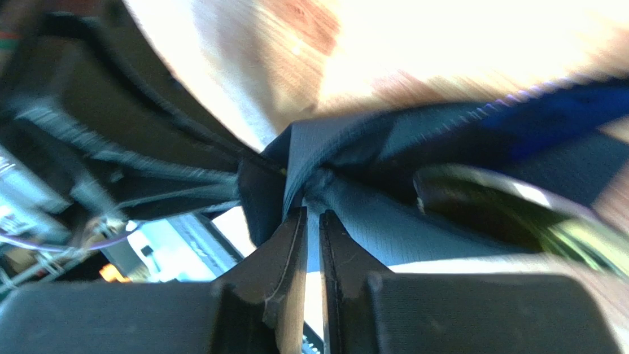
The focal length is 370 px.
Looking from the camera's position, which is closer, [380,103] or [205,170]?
[380,103]

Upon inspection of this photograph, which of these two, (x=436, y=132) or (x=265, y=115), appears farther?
(x=265, y=115)

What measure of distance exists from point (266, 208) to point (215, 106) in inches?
3.42

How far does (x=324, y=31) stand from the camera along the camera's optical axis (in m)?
0.121

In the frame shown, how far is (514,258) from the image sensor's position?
4.55 inches

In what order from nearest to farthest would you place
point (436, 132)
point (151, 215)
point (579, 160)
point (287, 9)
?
point (579, 160) < point (436, 132) < point (287, 9) < point (151, 215)

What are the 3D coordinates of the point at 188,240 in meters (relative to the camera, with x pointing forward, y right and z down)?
(0.473, -0.164, 0.083)

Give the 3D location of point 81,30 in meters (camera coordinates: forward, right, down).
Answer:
(0.100, -0.065, -0.041)

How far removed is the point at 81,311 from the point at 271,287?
0.043 meters

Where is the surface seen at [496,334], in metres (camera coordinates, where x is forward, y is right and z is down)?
(0.031, 0.015, 0.013)

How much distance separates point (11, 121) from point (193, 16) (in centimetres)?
10.8

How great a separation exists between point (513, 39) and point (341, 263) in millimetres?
66

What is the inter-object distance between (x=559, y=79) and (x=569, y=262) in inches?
2.14

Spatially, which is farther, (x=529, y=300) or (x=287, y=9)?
(x=287, y=9)

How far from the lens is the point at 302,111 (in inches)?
6.07

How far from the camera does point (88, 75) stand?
3.84 inches

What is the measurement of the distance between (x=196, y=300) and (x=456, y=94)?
3.55 inches

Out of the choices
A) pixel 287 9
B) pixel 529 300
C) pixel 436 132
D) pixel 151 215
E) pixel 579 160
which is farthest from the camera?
pixel 151 215

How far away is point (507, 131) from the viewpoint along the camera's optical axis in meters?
0.092

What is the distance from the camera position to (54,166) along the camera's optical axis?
10.8 centimetres

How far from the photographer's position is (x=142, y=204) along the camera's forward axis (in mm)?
170

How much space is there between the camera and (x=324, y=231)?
117 millimetres

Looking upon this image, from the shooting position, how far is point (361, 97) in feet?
0.413
